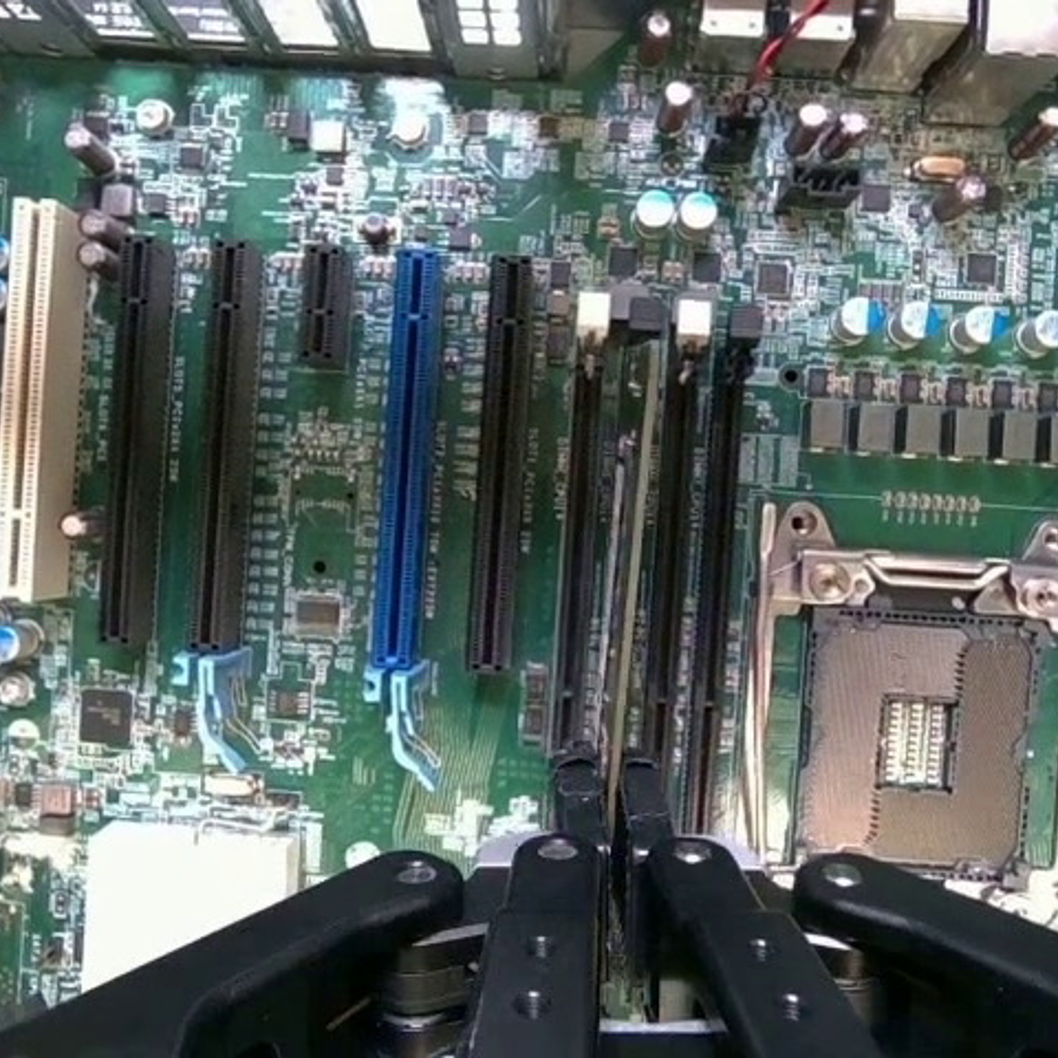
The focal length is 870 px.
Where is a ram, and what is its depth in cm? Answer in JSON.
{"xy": [624, 554], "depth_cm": 18.9}
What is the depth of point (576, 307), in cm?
19.3
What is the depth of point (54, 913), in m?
0.20
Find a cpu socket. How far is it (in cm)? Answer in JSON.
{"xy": [922, 730], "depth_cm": 19.1}
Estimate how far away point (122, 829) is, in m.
0.19
